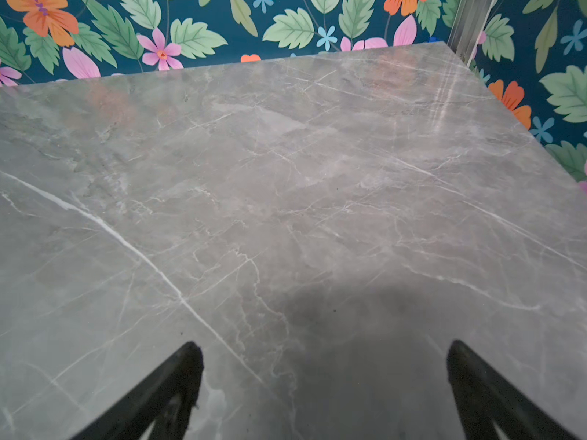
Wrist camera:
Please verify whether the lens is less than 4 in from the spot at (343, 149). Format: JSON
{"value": false}
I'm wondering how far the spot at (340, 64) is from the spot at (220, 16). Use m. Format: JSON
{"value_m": 0.173}
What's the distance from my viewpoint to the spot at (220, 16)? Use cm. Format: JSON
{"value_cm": 34.1}
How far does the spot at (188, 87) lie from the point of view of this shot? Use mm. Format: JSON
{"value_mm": 341}
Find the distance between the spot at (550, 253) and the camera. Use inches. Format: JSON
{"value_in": 6.0}
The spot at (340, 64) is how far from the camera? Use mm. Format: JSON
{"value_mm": 334}
